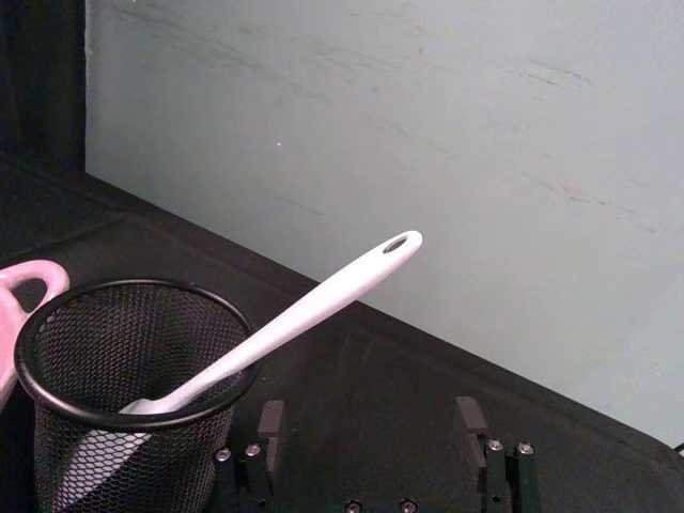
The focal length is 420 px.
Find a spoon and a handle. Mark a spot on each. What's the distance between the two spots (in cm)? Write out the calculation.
Spoon: pixel (103, 451), depth ~ 15.2 cm
Handle: pixel (371, 267), depth ~ 15.5 cm
Gap in the image plane ~ 11.9 cm
Depth gap = 15.5 - 15.2 = 0.3 cm
Total distance = sqrt(gap in the image plane**2 + depth gap**2) = sqrt(11.9**2 + 0.3**2) = 11.9 cm
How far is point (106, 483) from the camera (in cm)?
15.7
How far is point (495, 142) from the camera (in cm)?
63.3
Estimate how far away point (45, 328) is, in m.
0.174
